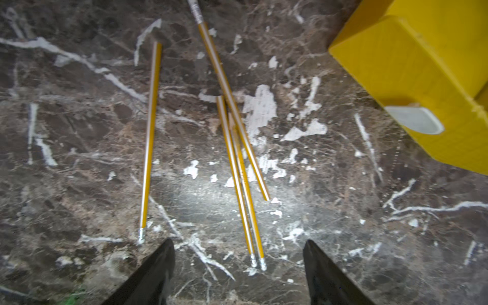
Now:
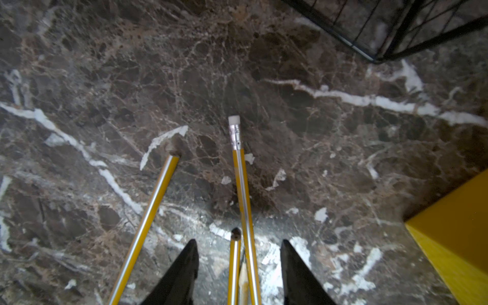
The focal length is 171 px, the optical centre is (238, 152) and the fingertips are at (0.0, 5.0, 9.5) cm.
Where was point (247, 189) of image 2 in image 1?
[217, 56]
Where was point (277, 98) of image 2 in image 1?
out of view
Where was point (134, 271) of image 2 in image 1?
[155, 149]
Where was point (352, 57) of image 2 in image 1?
out of view
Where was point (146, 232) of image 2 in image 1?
[154, 116]
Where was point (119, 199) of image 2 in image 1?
[126, 95]
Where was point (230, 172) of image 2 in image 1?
[202, 47]
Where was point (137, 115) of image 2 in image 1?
[119, 20]
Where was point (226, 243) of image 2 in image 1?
[214, 105]
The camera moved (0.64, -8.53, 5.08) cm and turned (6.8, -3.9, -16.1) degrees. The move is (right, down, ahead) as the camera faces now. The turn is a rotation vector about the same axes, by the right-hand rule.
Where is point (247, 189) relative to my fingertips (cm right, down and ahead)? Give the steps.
In image 1: (217, 56)
Lens distortion: small, but non-square pixels can throw off triangulation
Estimated depth: about 11.2 cm
Right of the camera: about 0.6 cm
Down from the camera: about 2.2 cm
From the fingertips = (right, down, depth) - fingertips = (0.6, 2.2, 11.2) - (0.0, 5.0, 9.5) = (0.6, -2.8, 1.7) cm
Would the fingertips close on that exact spot? no
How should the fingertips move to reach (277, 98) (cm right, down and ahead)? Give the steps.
In image 1: out of view, so can't triangulate
Estimated depth: about 10.6 cm
Right of the camera: about 2.4 cm
Down from the camera: about -3.1 cm
From the fingertips = (right, down, depth) - fingertips = (2.4, -3.1, 10.6) - (0.0, 5.0, 9.5) = (2.4, -8.1, 1.1) cm
Would the fingertips close on that exact spot? no
